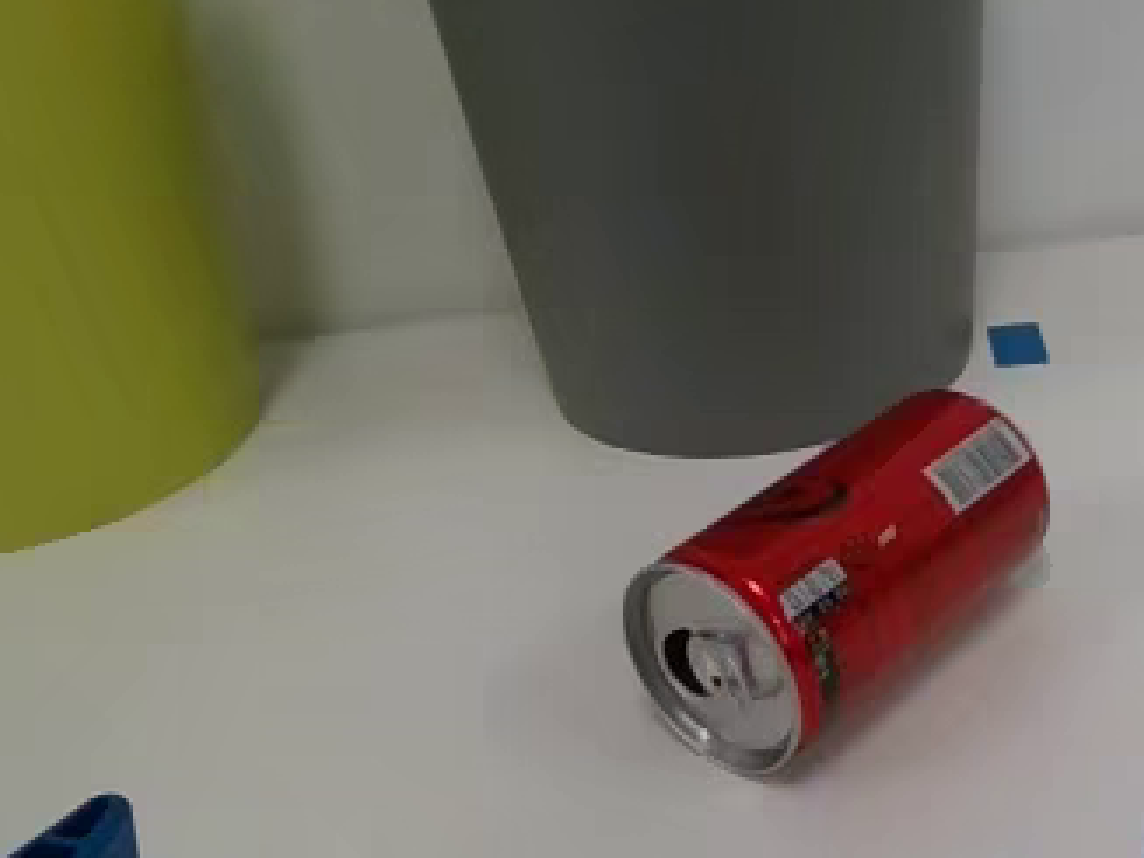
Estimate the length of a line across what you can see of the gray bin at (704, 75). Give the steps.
Actual span ≈ 16.4 cm
Opposite edges: (463, 110), (980, 24)
Span in pixels = √((980 − 463)² + (110 − 24)²) = 524 px
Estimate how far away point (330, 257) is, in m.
0.61
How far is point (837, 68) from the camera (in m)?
0.39
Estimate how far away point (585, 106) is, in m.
0.40
